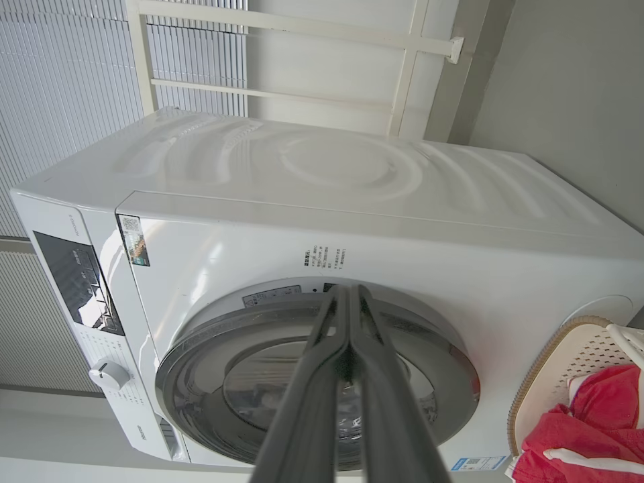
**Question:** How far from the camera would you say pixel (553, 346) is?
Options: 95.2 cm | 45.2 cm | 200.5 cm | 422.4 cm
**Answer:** 45.2 cm

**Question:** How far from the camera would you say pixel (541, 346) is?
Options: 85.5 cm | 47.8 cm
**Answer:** 47.8 cm

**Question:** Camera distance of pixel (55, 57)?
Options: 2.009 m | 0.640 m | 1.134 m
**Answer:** 1.134 m

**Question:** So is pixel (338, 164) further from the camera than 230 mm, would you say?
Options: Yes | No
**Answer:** Yes

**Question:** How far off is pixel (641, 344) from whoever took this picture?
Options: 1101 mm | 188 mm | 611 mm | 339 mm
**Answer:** 339 mm

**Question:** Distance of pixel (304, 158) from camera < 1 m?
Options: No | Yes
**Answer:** Yes

